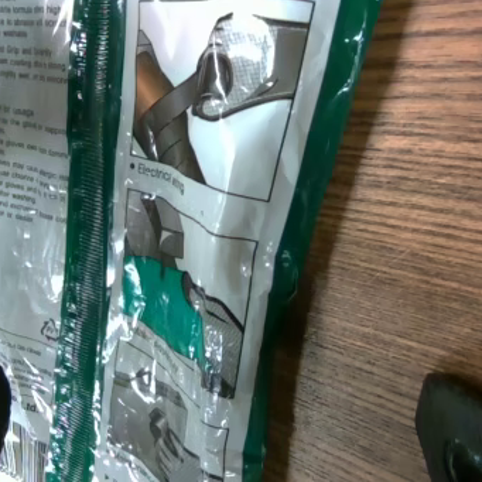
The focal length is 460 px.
sideways and vertical correction to aim the gripper at the green packet? Right 0.0 cm, up 6.4 cm
How far away along the pointing direction is the green packet from the gripper fingertips? 2.4 cm
